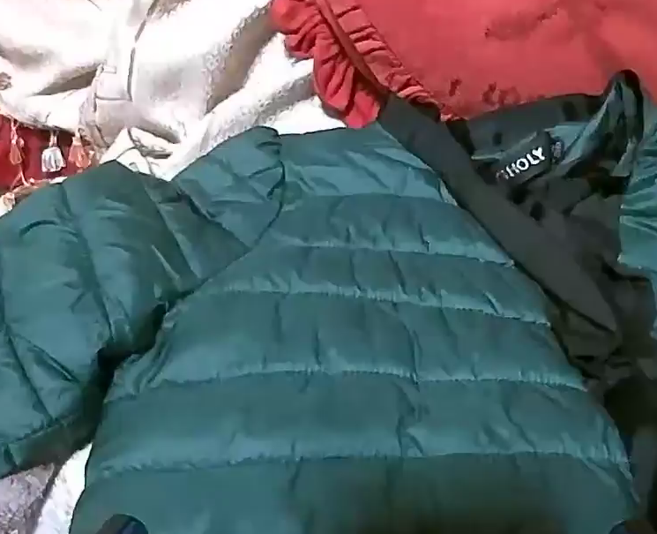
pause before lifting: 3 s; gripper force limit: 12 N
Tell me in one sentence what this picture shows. A dark green quilted puffer jacket with a black lining lies spread out over white and red fabrics.
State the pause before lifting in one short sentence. The pause before lifting is 3 s.
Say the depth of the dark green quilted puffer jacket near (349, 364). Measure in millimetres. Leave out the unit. 224
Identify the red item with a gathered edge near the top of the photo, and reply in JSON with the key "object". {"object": "red fabric item with a ruffled trim"}
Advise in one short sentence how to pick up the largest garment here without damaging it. Grip a thick fold of the padded fabric gently and lift slowly so the stitching doesn't snag or tear.
